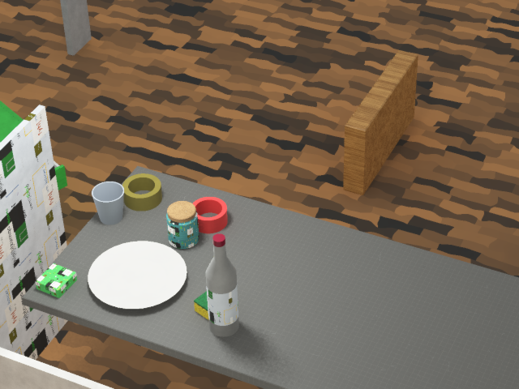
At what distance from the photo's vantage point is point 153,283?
134.96 inches

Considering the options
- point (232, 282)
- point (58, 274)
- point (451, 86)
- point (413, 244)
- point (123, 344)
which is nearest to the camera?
point (232, 282)

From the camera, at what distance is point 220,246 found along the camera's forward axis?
311.2 centimetres

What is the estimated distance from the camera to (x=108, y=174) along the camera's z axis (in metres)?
4.965

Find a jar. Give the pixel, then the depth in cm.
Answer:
(182, 224), 347.3 cm

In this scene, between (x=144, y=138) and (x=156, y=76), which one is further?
(x=156, y=76)

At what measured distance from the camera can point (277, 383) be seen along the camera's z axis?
10.341 feet

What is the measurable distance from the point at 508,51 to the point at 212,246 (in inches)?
96.69

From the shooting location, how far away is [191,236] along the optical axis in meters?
3.508

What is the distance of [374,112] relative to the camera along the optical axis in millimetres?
4719

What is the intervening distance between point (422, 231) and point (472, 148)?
53.4cm

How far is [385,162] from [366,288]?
1640mm

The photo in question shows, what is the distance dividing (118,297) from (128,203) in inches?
14.37

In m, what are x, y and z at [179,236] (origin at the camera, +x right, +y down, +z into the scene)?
(-0.215, 0.112, 3.498)

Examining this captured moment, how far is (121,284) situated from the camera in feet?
11.240

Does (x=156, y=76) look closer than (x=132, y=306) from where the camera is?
No

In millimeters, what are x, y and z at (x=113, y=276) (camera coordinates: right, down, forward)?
(-386, 219, 3451)

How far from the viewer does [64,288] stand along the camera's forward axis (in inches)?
134.02

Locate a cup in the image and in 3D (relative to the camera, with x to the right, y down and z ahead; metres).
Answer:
[109,202], at (-0.411, 0.021, 3.548)
